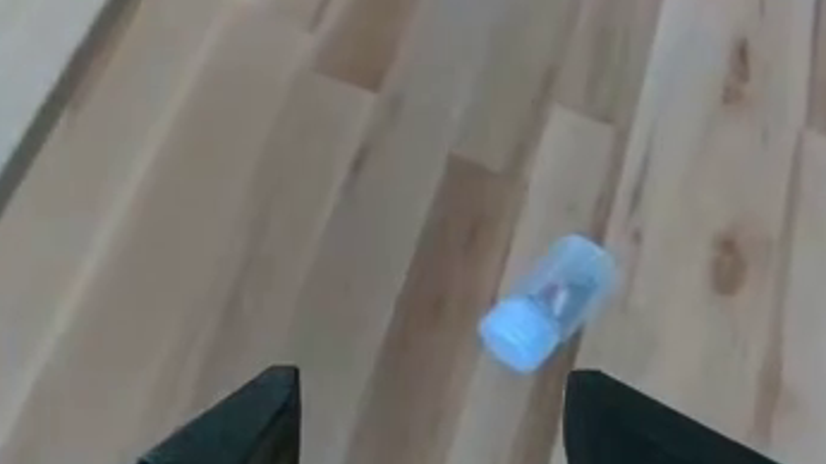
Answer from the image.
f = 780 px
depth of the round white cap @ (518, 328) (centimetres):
34
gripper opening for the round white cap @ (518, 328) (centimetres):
3
